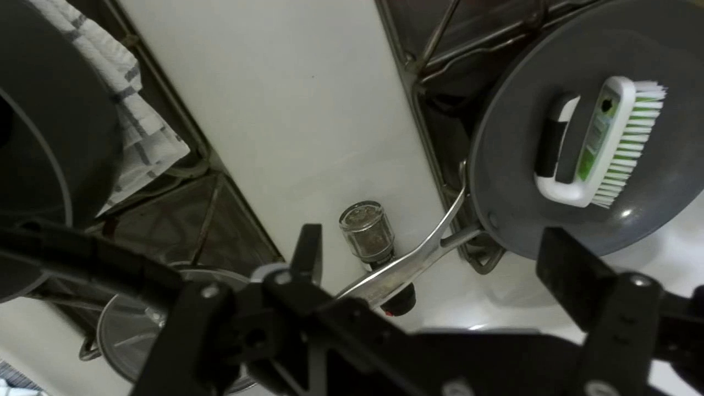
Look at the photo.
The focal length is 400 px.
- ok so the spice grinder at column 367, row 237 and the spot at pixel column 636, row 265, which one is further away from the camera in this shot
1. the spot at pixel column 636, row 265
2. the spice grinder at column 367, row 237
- 1
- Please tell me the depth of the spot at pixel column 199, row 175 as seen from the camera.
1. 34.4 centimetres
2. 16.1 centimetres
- 1
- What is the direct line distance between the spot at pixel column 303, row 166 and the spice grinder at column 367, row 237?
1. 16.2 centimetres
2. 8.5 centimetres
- 2
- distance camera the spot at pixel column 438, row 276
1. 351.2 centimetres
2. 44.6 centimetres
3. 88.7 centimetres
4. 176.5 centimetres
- 2
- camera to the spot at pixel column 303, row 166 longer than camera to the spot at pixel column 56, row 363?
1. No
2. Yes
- 1
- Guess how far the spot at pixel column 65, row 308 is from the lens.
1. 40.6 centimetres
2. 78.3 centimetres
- 1
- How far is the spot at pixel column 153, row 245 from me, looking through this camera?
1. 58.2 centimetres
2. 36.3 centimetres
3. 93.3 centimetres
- 2
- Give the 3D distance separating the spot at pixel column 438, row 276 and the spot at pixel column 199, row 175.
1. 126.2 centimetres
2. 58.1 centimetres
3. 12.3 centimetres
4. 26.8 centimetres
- 4
